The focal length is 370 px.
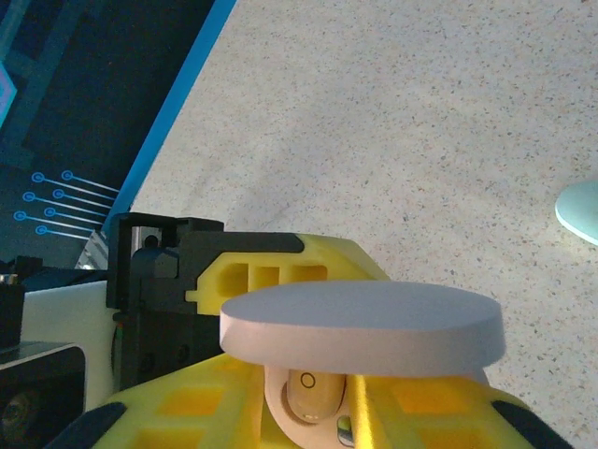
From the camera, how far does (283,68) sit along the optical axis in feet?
1.735

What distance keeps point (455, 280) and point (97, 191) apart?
0.642 meters

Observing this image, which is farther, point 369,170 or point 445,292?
point 369,170

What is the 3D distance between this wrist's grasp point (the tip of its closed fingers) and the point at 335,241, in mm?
37

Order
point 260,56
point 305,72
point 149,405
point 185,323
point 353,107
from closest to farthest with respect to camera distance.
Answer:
point 149,405
point 185,323
point 353,107
point 305,72
point 260,56

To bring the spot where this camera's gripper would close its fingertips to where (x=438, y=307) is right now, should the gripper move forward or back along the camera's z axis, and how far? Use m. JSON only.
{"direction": "back", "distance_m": 0.023}

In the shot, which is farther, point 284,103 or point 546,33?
point 284,103

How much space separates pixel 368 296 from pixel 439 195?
0.325 meters

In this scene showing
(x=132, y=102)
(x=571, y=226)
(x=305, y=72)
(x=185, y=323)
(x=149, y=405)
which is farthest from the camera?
(x=132, y=102)

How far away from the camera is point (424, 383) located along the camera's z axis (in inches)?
2.76

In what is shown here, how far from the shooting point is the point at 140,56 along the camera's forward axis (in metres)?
0.633

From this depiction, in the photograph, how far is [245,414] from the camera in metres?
0.067

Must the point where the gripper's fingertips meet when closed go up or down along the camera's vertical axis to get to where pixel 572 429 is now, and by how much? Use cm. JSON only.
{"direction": "down", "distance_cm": 12.1}

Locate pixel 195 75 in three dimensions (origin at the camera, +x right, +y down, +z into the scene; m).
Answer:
(-0.187, -0.273, 0.650)

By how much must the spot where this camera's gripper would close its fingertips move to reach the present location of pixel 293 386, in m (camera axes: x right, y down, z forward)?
(-0.003, 0.009, 0.006)

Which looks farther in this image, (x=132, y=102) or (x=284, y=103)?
(x=132, y=102)

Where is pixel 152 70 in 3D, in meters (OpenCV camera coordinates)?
(-0.267, -0.285, 0.657)

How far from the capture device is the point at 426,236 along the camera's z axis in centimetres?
37.0

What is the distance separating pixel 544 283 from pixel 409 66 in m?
0.272

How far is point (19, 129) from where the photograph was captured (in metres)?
0.559

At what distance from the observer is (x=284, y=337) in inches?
2.53

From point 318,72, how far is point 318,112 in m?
0.061

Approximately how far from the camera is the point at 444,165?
376 millimetres

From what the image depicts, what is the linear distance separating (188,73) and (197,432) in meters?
0.711

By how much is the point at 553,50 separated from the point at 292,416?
40.7cm

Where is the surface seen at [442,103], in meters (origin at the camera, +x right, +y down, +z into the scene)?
(0.152, -0.134, 0.391)

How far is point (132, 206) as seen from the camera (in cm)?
66.1
